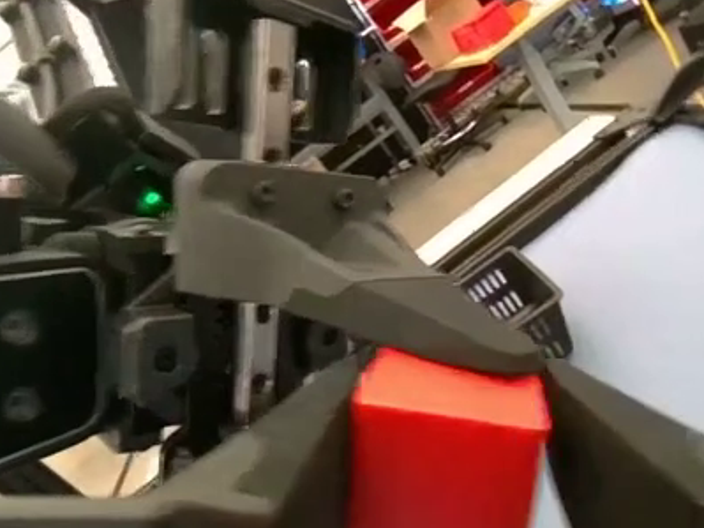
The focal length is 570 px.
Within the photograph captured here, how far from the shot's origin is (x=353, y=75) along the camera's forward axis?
17.5 cm

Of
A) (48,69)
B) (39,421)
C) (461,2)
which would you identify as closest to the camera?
(39,421)

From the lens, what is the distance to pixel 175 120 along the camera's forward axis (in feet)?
0.498

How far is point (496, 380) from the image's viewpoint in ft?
0.316

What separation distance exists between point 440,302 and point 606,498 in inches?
1.70

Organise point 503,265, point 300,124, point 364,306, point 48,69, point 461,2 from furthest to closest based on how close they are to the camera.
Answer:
point 461,2, point 503,265, point 300,124, point 48,69, point 364,306

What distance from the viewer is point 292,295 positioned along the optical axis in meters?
0.113

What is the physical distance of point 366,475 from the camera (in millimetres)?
85

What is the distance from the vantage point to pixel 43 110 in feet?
0.491

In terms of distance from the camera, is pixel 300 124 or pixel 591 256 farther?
pixel 591 256

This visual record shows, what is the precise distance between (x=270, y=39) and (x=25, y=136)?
0.062 metres

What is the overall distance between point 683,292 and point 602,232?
0.341 ft

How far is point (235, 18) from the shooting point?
0.501ft

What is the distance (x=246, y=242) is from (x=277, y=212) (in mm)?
18

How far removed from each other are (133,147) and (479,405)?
10.8 cm

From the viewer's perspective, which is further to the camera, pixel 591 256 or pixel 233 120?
pixel 591 256

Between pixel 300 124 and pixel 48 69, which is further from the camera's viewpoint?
pixel 300 124

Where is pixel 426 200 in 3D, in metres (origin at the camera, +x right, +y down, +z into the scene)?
(0.383, -0.322, 2.918)

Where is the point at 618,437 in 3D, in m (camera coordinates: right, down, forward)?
(0.035, 0.023, 0.071)

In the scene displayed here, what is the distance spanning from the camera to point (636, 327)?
1.060 ft

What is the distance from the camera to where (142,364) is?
5.10 inches

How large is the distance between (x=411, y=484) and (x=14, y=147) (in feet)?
0.366

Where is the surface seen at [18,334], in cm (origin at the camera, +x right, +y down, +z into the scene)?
(-6.9, 1.5, 12.3)
